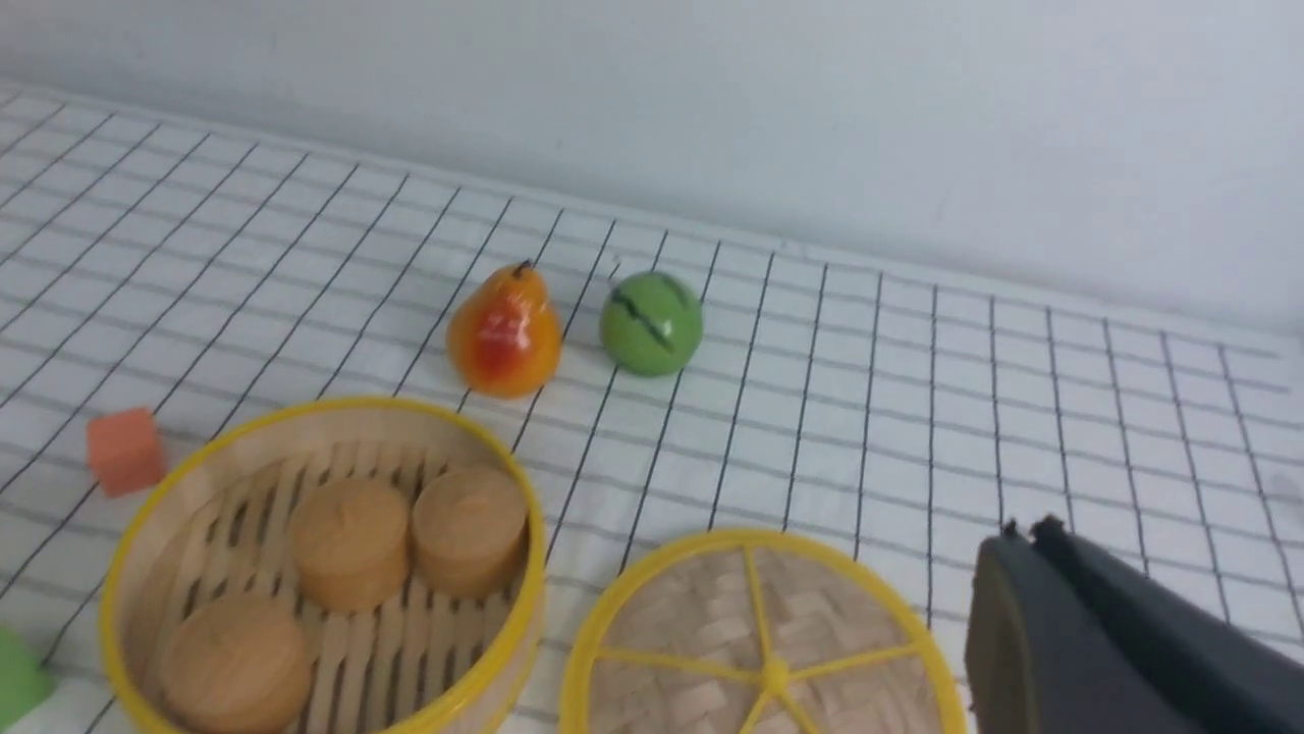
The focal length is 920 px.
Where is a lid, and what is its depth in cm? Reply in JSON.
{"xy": [703, 643], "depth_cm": 52.0}
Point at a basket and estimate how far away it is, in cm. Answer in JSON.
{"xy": [336, 407], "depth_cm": 58.0}
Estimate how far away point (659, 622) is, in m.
0.535
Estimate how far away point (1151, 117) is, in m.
0.724
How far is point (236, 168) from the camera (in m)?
0.869
